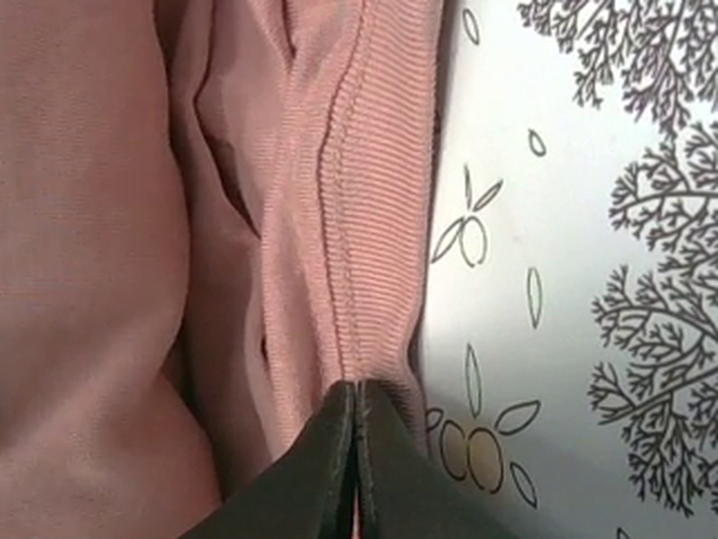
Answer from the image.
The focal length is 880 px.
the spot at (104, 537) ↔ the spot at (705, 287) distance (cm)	11.2
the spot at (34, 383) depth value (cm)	14.7
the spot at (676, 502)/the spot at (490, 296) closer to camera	spot at (676, 502)
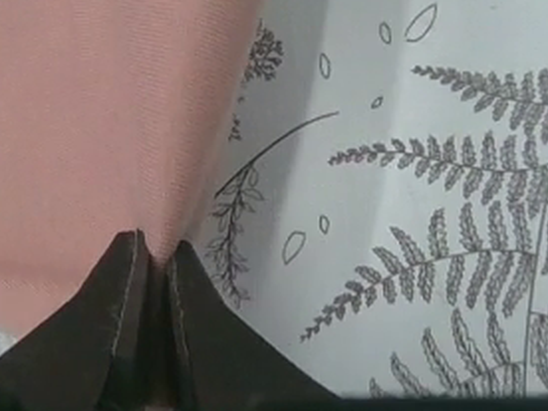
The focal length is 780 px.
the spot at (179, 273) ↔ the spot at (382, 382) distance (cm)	8.6
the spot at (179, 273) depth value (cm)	12.1
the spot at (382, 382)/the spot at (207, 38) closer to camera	spot at (207, 38)
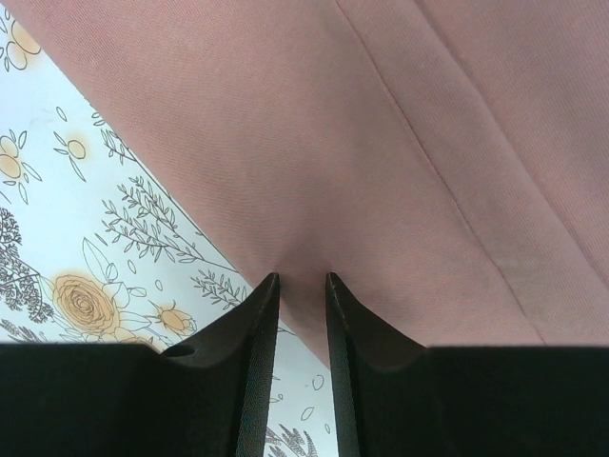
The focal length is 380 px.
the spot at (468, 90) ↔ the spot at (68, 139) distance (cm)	15.5
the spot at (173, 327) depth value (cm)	19.0
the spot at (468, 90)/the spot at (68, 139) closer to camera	spot at (468, 90)
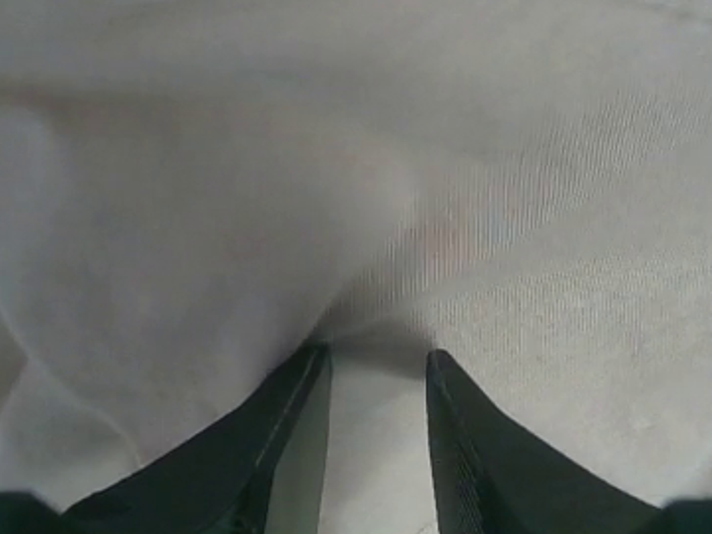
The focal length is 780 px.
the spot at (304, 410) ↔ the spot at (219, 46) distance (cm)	5.3
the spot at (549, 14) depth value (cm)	11.7
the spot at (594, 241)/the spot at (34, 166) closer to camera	spot at (34, 166)
